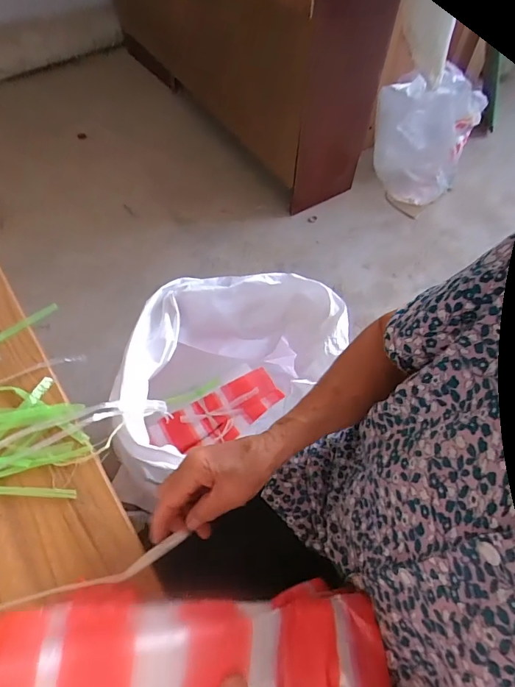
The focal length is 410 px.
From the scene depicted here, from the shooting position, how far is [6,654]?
0.782 ft

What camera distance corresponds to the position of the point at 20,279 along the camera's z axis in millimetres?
1013

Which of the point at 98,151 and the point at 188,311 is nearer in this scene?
the point at 188,311

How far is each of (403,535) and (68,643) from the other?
24.2 cm

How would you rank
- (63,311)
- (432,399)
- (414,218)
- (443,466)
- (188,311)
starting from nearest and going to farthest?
1. (443,466)
2. (432,399)
3. (188,311)
4. (63,311)
5. (414,218)

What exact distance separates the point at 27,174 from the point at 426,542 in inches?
58.08

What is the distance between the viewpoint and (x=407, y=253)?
111.7 centimetres

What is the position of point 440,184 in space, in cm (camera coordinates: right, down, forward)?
(50.5, -43.8, 113.3)

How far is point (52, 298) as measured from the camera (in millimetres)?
1040

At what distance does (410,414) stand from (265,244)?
2.792ft

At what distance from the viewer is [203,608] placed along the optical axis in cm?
28.9

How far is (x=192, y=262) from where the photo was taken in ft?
3.603

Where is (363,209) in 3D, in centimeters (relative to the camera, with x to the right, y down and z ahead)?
(30.1, -37.8, 116.1)

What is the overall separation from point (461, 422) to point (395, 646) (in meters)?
0.192

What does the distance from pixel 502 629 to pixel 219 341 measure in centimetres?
61.8

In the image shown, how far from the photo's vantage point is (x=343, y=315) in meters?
0.635

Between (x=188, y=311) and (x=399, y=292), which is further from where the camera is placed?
(x=399, y=292)

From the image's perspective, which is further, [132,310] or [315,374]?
[132,310]

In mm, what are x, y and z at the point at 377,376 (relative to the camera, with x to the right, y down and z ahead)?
(120, 33, 409)

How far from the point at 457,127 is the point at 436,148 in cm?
6.5

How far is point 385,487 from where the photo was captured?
0.337 m

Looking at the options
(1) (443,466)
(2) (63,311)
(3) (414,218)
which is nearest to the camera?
(1) (443,466)

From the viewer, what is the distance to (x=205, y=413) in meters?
0.838
